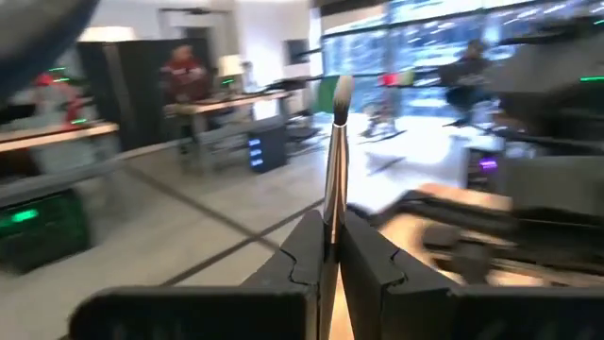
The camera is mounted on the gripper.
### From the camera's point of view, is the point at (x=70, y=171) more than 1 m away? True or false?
True.

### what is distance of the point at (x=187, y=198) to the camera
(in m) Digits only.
3.0

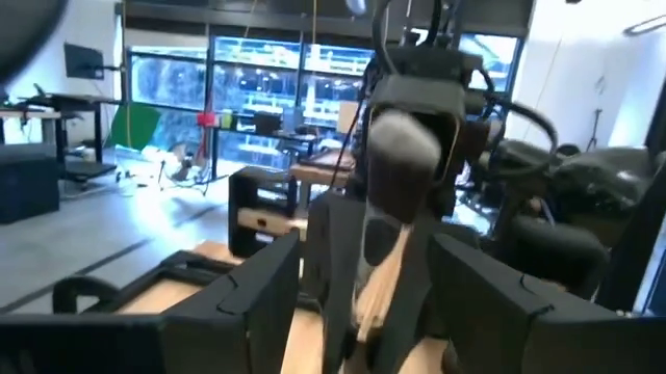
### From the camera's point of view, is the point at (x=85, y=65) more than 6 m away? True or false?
False.

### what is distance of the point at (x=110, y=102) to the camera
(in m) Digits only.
3.7

